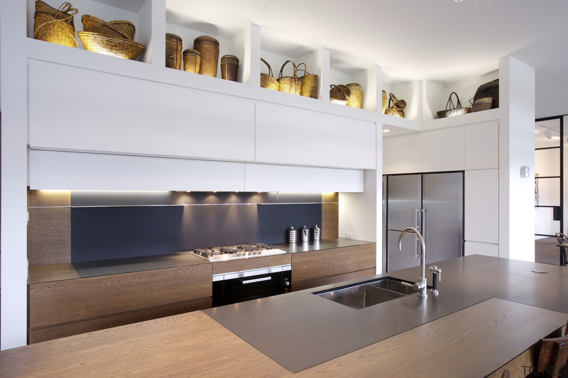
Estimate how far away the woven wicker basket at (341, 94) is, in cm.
380.9
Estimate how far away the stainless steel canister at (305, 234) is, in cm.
394.5
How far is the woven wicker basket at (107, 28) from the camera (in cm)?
238.3
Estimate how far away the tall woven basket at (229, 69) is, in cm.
302.5
